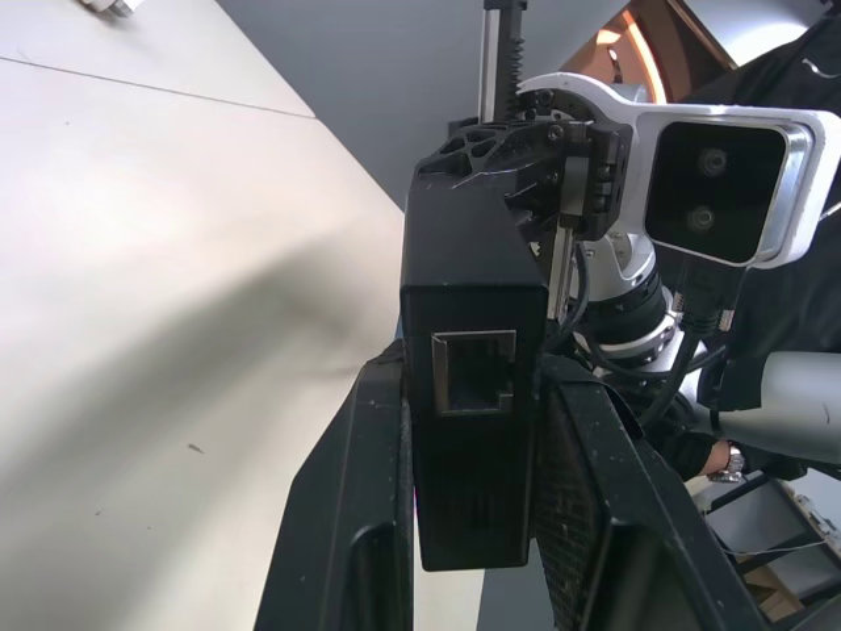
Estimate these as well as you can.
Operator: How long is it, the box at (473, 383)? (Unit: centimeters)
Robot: 7.1 cm
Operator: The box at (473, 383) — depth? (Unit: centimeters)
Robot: 7.5 cm
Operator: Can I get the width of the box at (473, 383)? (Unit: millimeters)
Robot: 18 mm
